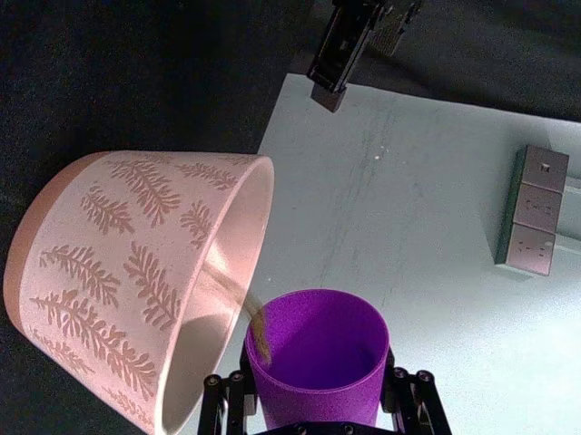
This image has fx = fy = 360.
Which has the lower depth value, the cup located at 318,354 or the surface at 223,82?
The cup located at 318,354
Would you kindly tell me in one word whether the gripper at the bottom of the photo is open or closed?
Open
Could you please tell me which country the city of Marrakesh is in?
Morocco
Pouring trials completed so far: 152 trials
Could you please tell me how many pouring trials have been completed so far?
So far, 152 pouring trials have been completed.
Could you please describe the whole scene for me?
A purple cup is held at the bottom of the view, next to a large tilted pink pot with a leafy pattern, and something tan and blurred appears between their rims. Behind them is a pale grey surface with a power socket block on the right and a black mechanical part at the top. Dark fabric surrounds the surface.
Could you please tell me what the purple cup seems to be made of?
The purple cup seems to be made of plastic.
